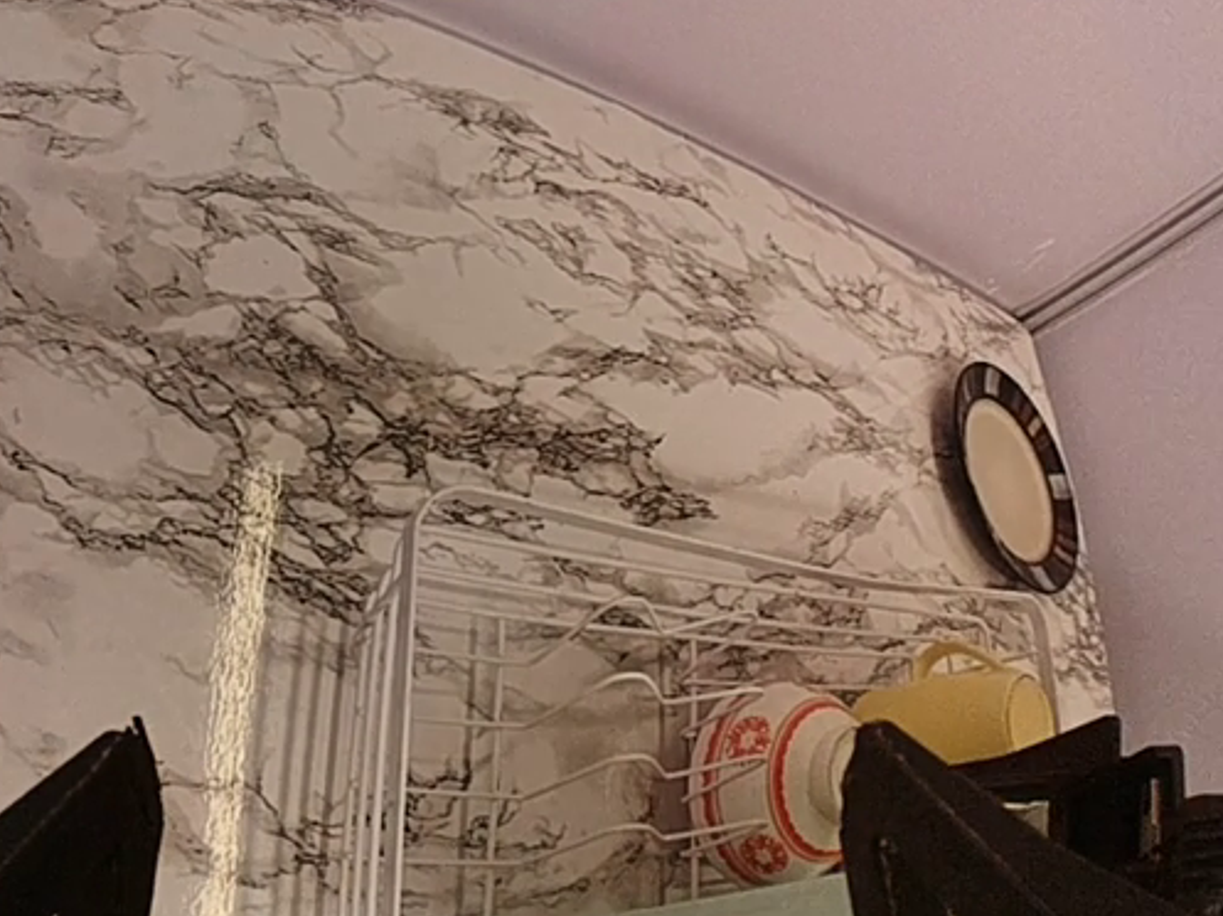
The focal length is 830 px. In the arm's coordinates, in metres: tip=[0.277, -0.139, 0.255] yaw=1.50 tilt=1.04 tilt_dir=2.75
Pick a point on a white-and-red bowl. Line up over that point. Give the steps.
White-and-red bowl: pixel (773, 779)
Going straight down, the gripper lands at: (200, 775)
Offset right in the image: about 0.238 m
Offset up in the image: about -0.003 m
Image right, in the arm's axes = (cos(yaw), sin(yaw)) = (cos(1.50), sin(1.50)) = (0.071, 0.997)
Image up, in the arm's axes = (-sin(yaw), cos(yaw)) = (-0.997, 0.071)
Move = offset right * image right + offset up * image up = 0.238 * (0.071, 0.997) + (-0.003) * (-0.997, 0.071) = (0.020, 0.237) m
Goal = tip + move = (0.277, -0.139) + (0.020, 0.237) = (0.297, 0.098) m
Distance to move = sqrt(0.020^2 + 0.237^2) = 0.238 m
Lined up before moving (within 0.02 m)? 0.238 >= 0.02, so no
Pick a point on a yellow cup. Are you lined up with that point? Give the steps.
Yellow cup: pixel (958, 695)
Going straight down, the gripper lands at: (200, 775)
Offset right in the image: about 0.346 m
Offset up in the image: about 0.025 m
Image right, in the arm's axes = (cos(yaw), sin(yaw)) = (cos(1.50), sin(1.50)) = (0.071, 0.997)
Image up, in the arm's axes = (-sin(yaw), cos(yaw)) = (-0.997, 0.071)
Move = offset right * image right + offset up * image up = 0.346 * (0.071, 0.997) + 0.025 * (-0.997, 0.071) = (0.000, 0.347) m
Goal = tip + move = (0.277, -0.139) + (0.000, 0.347) = (0.277, 0.208) m
Distance to move = sqrt(0.000^2 + 0.347^2) = 0.347 m
Lined up (within 0.02 m)? 0.347 >= 0.02, so no
